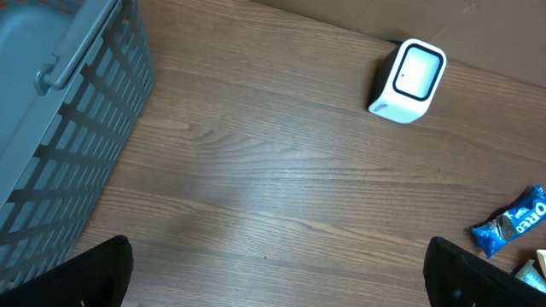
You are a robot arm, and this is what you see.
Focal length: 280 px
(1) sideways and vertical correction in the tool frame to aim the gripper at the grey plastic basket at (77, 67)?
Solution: You'd move 13.6 cm to the left and 4.3 cm up.
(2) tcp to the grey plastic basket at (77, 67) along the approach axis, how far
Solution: 12.6 cm forward.
